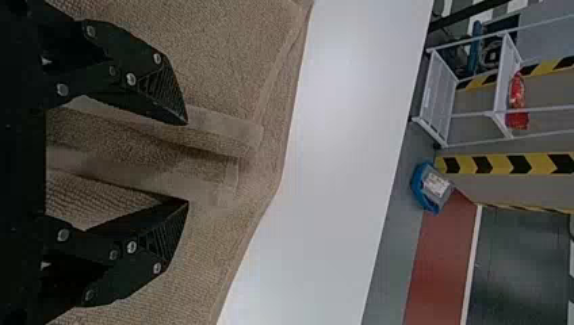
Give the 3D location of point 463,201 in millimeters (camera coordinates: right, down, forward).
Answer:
(1389, 321, 2354)

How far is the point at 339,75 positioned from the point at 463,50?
8.209ft

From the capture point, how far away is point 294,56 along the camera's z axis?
275mm

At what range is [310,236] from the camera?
29.6 centimetres

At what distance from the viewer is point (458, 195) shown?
2301mm

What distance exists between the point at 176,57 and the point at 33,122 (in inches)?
5.14

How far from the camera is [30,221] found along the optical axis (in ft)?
0.314

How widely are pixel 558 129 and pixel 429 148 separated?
67.3 cm

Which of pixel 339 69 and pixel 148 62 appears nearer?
pixel 148 62

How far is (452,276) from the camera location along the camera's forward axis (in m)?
2.212

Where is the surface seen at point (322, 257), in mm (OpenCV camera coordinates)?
(33, 100, 305)

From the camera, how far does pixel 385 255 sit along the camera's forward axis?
67.39 inches

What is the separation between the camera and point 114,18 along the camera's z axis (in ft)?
0.606

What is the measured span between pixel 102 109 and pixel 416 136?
6.541 feet

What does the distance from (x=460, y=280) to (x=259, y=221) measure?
261.1 cm

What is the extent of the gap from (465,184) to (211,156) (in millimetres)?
2333

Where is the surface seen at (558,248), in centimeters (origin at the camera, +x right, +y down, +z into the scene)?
(376.2, 122.9, 411.2)

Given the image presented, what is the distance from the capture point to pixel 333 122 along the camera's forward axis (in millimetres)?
321

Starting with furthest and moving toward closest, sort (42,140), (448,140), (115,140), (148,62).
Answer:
(448,140)
(115,140)
(148,62)
(42,140)

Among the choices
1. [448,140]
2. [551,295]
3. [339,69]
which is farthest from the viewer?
[551,295]

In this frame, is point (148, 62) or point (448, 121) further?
point (448, 121)

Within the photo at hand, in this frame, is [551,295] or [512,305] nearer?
[512,305]

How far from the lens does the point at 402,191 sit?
1831 millimetres
